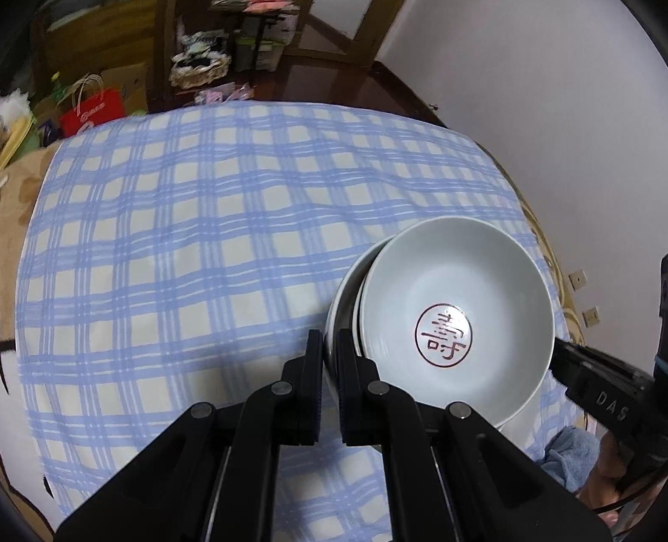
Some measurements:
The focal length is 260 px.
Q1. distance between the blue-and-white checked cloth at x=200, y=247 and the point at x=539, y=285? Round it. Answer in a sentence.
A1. Going straight from the blue-and-white checked cloth at x=200, y=247 to the point at x=539, y=285 covers 27 cm.

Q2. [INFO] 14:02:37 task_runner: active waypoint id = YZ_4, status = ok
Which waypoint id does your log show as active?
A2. The active waypoint id is YZ_4.

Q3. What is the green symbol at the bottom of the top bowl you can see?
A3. The symbol is red, not green, and it is a Chinese-style character inside a circle.

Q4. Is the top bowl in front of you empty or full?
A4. The top bowl is empty.

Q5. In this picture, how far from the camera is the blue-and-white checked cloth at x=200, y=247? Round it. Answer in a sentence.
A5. The image puts the blue-and-white checked cloth at x=200, y=247 at a depth of 22 cm.

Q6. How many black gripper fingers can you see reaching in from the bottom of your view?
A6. There are two black gripper fingers.

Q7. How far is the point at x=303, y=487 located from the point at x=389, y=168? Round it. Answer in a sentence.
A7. The point at x=303, y=487 and the point at x=389, y=168 are 40 cm apart.

